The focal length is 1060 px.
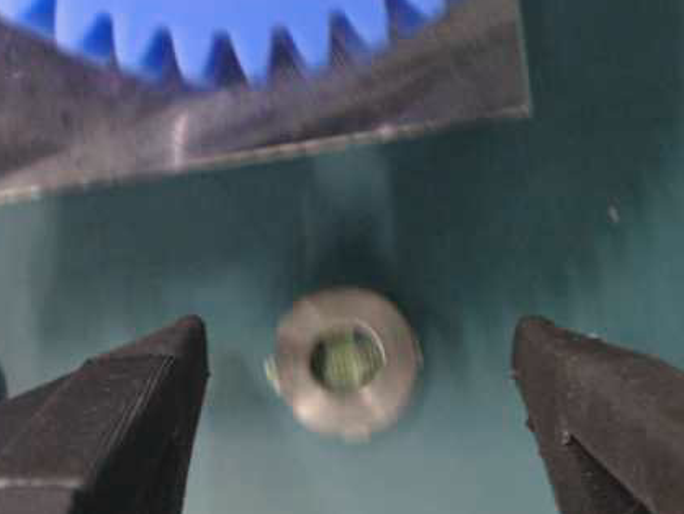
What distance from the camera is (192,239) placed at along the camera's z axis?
0.571 ft

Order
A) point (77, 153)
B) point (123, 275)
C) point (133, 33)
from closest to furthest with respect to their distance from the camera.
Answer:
point (133, 33)
point (77, 153)
point (123, 275)

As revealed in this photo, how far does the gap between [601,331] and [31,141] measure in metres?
0.10

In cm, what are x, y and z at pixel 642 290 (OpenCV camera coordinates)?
(5.0, 0.6, 18.0)

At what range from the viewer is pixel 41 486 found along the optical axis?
0.08 m

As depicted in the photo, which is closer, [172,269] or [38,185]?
[38,185]

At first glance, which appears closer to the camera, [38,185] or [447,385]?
[38,185]

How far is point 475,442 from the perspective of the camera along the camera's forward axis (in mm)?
181

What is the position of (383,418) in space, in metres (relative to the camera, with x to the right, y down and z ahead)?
(0.007, 0.027, 0.177)

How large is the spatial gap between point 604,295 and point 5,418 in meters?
0.11

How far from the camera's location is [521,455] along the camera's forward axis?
0.595 ft

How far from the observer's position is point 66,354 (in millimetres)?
175

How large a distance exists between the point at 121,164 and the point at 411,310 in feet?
0.18

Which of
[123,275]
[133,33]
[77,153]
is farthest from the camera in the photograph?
[123,275]

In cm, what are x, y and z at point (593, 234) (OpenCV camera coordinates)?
(4.1, -0.4, 17.8)

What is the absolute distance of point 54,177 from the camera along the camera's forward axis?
5.81 inches

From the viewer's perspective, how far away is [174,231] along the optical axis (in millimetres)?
174

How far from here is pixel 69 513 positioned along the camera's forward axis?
0.263ft

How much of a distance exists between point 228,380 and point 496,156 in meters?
0.06

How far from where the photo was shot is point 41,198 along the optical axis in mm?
172

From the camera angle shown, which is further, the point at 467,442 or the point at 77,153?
the point at 467,442
